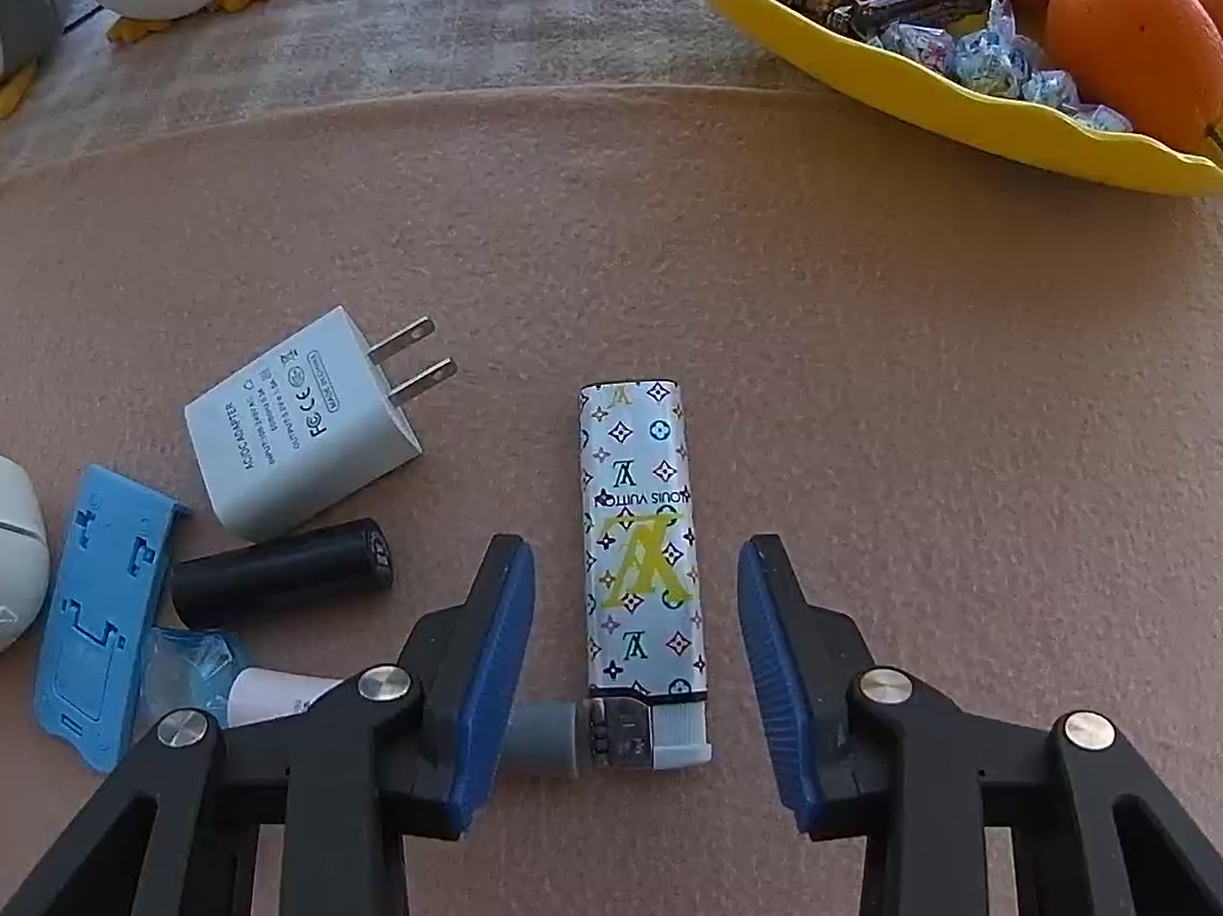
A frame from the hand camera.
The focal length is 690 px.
Q1. gripper aperture needed for the patterned lighter (centimetres)? No need to be exact.
A1. 2 cm.

Q2. how far is the white charger near (309, 424) from the patterned lighter near (645, 611) in real life
Options: 3 cm | 13 cm | 5 cm | 8 cm
A2. 8 cm

